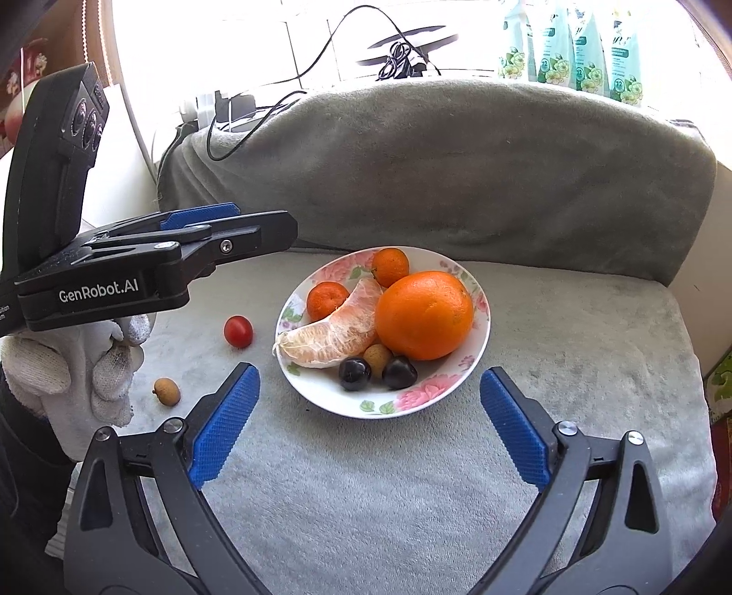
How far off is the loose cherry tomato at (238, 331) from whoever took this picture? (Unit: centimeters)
It's about 25.4 cm away.
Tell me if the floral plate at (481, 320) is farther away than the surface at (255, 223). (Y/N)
Y
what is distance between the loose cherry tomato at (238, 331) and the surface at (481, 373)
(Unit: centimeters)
Looks like 22.3 cm.
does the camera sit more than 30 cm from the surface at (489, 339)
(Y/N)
N
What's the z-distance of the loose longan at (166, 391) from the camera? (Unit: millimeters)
Close to 210 mm.
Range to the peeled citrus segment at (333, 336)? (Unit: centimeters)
The depth is 21.0 cm.
